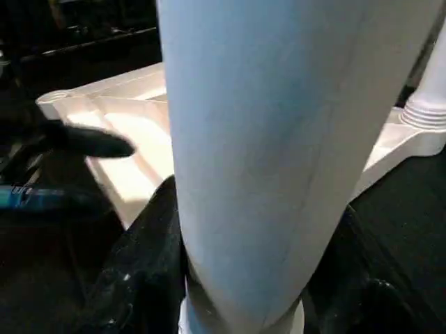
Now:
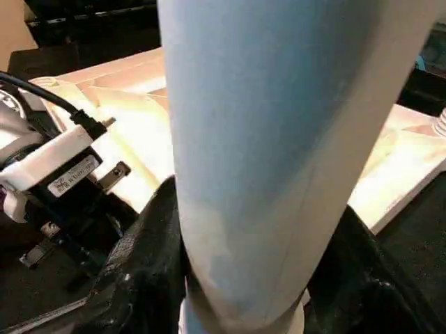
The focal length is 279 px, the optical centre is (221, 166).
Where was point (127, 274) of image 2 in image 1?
on the gripper
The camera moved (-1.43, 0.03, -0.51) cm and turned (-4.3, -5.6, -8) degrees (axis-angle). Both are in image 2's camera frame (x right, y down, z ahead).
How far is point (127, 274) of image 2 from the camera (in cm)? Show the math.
Same point in image 1: it moves with the camera, so can't triangulate
Estimated depth ≈ 5.8 cm
